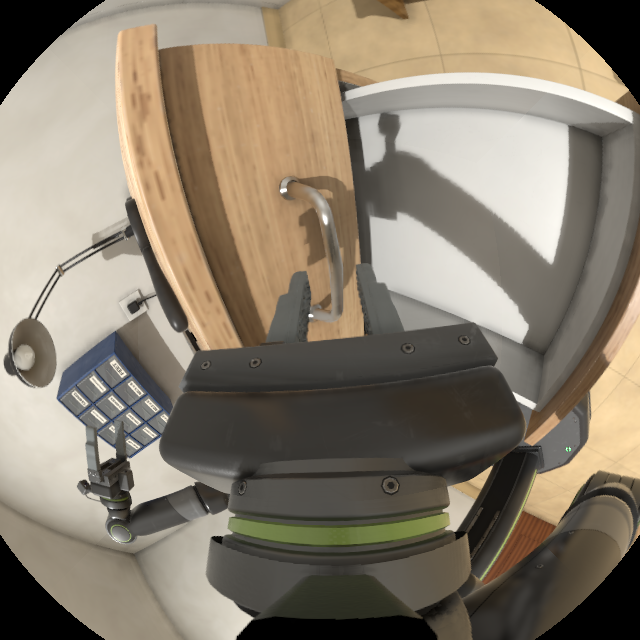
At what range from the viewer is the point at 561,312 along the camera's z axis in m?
0.195

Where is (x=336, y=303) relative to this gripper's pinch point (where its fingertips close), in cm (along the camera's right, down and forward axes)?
(0.5, 1.4, 3.7)

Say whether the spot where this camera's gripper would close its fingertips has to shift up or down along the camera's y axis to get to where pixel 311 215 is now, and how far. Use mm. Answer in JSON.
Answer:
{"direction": "up", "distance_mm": 65}

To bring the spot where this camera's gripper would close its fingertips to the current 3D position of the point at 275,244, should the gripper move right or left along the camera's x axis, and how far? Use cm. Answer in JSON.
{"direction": "left", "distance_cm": 4.5}

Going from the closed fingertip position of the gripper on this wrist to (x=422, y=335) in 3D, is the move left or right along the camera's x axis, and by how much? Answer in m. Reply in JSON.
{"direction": "right", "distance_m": 0.026}

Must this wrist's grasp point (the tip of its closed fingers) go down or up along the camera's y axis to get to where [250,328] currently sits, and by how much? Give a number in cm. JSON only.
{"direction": "down", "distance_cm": 3.6}

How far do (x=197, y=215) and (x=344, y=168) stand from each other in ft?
0.490

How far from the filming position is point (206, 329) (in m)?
0.144

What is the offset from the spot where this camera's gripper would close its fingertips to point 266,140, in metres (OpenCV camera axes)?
(-0.049, -0.106, -0.026)

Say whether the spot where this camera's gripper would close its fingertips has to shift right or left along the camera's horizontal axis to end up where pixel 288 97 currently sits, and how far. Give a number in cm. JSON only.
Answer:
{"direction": "left", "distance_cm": 3.4}

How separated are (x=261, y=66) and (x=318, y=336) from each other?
10.81 inches

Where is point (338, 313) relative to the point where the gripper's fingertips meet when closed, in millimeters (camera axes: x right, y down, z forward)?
(7, 23, 45)

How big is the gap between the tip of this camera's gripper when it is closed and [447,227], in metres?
0.238

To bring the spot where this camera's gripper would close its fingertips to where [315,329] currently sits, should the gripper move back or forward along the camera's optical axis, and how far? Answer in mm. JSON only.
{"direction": "forward", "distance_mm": 95}

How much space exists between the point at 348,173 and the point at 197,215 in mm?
154

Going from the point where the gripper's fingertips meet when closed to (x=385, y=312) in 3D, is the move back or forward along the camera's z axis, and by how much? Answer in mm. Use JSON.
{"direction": "back", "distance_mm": 56}

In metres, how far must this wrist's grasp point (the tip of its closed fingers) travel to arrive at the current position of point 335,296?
0.034

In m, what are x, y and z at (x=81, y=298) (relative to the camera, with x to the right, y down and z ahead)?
(-0.777, -0.070, 0.468)

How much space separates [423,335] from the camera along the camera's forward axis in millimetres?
73

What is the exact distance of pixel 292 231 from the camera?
0.187 metres
